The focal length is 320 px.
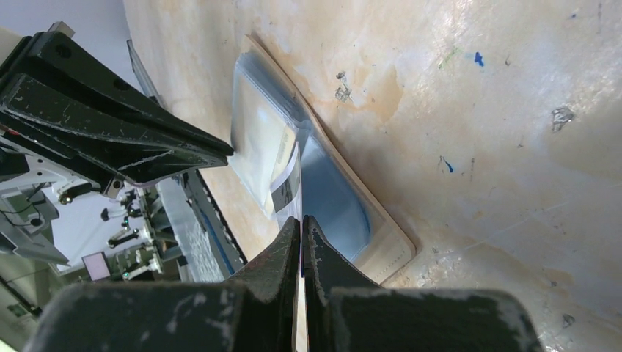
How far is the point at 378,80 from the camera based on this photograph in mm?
120

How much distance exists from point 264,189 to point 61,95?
0.424 ft

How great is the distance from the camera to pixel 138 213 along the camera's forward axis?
324.0 centimetres

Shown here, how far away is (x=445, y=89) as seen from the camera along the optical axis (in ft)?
0.32

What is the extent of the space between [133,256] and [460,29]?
13.475 ft

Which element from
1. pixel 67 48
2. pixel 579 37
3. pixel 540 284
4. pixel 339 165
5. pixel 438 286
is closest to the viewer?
pixel 579 37

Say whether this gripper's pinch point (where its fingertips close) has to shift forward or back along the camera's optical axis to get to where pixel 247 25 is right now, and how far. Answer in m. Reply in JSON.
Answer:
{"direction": "forward", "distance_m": 0.050}

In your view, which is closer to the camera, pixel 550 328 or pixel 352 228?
pixel 550 328

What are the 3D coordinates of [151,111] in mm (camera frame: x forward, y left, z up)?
(209, 106, 44)

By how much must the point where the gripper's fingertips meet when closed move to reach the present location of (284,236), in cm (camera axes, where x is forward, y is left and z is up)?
(-3.4, 0.6, -0.1)

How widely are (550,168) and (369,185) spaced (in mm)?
72

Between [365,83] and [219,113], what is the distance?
0.20 meters

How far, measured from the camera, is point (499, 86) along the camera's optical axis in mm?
85

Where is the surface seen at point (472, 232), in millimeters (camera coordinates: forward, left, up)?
(105, -54, -18)

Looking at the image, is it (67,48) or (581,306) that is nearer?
(581,306)

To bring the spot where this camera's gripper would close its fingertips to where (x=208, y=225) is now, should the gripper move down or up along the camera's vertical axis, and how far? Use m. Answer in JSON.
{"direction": "down", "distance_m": 0.052}

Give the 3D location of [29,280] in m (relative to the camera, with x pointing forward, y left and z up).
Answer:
(4.384, 3.939, -1.430)

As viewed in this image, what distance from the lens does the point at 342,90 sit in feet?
0.46

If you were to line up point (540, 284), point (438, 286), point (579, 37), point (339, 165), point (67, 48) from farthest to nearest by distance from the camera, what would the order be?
point (67, 48), point (339, 165), point (438, 286), point (540, 284), point (579, 37)

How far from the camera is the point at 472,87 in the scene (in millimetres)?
91

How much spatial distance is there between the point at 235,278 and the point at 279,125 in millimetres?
104

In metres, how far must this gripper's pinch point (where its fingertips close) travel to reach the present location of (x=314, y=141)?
0.04

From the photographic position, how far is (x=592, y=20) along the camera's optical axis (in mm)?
66

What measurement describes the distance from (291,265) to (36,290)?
6087mm

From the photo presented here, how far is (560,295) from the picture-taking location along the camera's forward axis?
87 millimetres

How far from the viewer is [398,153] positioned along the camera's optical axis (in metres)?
0.12
